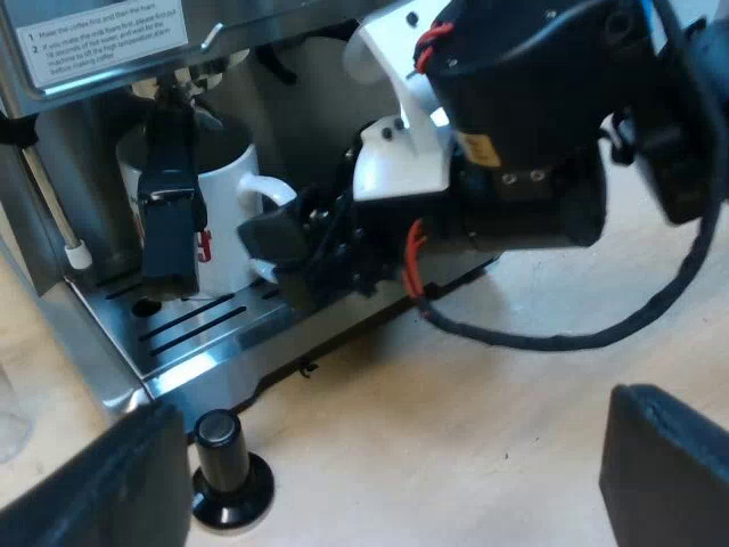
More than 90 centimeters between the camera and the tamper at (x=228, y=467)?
no
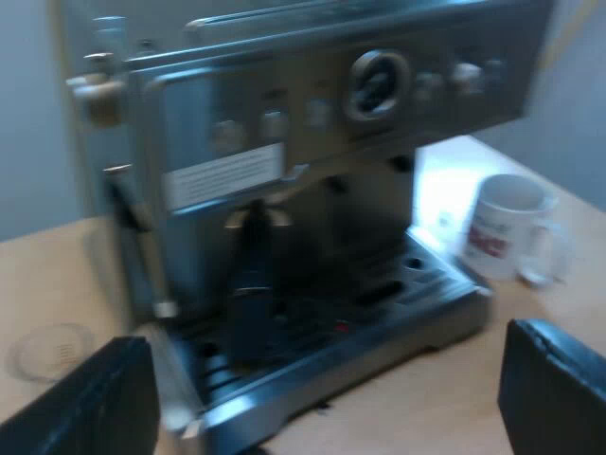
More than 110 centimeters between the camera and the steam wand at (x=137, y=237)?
no
